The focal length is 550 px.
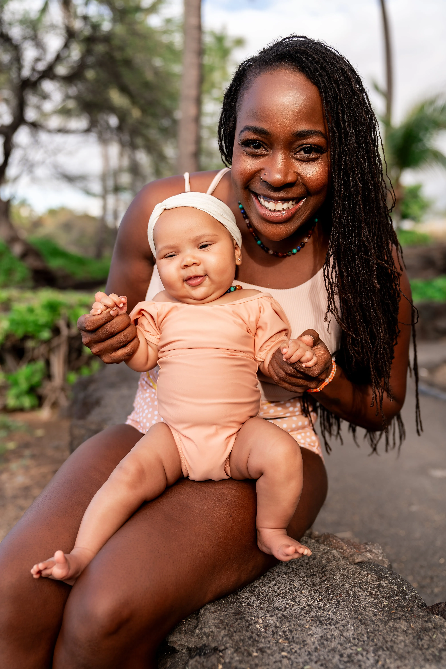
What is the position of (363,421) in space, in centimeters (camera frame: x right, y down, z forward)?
(58, 36, 227)

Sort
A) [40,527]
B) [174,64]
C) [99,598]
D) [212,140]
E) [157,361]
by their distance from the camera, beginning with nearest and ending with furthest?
1. [99,598]
2. [40,527]
3. [157,361]
4. [174,64]
5. [212,140]

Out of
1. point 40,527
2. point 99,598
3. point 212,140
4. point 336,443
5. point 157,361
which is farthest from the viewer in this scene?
point 212,140

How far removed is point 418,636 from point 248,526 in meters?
0.56

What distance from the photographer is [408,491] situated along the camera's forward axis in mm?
4188

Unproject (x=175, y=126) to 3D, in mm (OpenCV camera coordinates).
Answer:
(-1085, -4751, 12562)

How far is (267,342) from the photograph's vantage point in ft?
6.44

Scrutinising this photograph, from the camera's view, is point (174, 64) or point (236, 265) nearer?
point (236, 265)

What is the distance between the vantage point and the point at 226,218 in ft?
6.63

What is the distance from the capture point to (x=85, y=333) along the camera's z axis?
72.4 inches

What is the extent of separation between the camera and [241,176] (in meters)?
2.00

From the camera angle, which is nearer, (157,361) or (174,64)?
(157,361)

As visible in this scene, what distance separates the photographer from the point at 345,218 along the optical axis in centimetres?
200

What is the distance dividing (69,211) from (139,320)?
92.0ft

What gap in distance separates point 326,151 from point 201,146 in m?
16.8

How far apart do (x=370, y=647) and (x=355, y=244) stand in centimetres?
129

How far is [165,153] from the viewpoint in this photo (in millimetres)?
13547

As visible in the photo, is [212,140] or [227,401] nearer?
[227,401]

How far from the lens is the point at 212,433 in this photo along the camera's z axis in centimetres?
183

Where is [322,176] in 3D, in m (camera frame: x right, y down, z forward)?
(0.35, -0.56, 1.94)

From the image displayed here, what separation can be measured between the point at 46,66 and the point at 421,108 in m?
8.22

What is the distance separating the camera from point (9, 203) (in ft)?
36.3

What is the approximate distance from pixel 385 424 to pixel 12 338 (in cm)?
424
